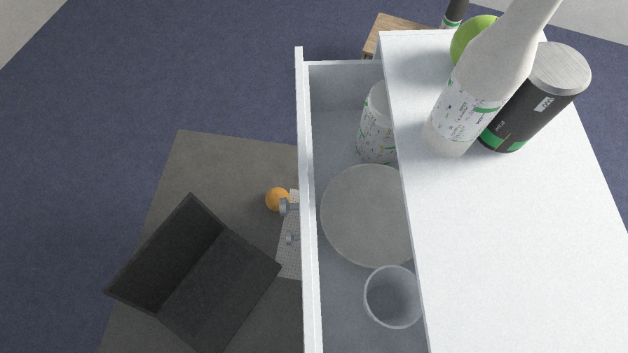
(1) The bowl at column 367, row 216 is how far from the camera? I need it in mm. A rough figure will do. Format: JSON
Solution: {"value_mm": 574}
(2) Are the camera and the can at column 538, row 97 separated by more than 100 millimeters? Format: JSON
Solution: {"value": true}
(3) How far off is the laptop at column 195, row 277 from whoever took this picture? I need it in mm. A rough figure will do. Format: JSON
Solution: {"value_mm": 1019}
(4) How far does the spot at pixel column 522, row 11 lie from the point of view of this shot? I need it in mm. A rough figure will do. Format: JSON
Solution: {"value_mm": 267}
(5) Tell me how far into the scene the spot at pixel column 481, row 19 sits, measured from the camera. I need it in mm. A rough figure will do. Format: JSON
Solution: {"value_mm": 442}
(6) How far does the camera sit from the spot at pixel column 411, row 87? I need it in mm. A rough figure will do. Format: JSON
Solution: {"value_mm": 481}
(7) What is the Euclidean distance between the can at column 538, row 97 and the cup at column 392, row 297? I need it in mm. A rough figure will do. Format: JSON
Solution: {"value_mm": 324}
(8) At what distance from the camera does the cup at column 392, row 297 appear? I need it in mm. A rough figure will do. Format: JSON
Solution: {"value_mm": 523}
